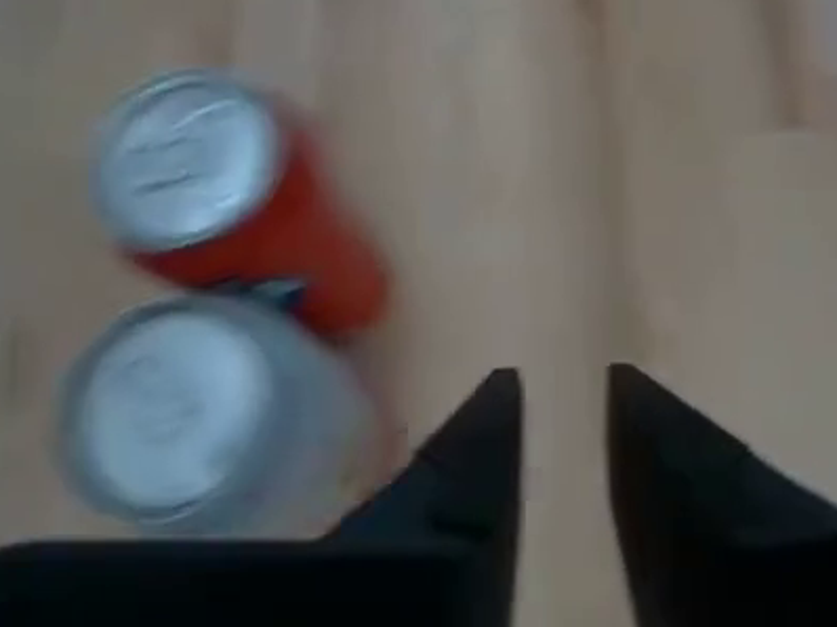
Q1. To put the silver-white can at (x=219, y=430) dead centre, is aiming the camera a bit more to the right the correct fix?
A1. no

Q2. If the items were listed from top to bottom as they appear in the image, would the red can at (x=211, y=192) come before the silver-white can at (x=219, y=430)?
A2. yes

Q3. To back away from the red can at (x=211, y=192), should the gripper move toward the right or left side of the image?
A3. right

